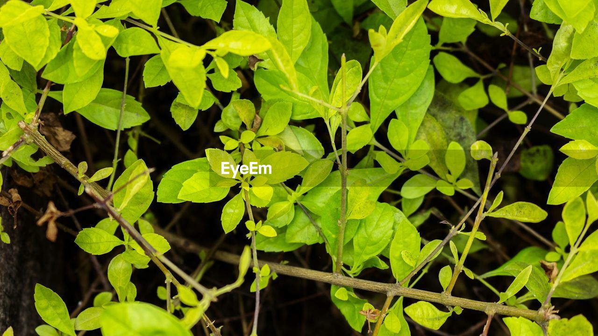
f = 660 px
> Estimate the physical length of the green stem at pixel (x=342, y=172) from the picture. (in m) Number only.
0.174
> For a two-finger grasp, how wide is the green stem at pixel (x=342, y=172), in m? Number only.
0.006
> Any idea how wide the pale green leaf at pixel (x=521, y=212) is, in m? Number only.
0.015
